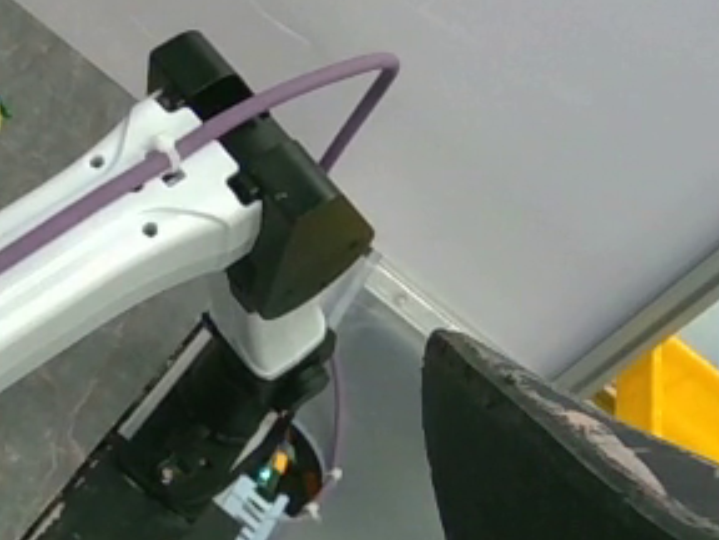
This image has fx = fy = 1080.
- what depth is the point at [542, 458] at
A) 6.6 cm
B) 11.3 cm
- B
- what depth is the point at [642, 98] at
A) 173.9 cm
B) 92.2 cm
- B
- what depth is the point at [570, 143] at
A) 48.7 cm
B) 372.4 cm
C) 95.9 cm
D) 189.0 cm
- C
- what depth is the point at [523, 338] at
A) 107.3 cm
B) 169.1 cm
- A
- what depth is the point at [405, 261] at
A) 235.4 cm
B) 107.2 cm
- B
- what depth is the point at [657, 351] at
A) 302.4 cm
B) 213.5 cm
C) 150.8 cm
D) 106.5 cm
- D
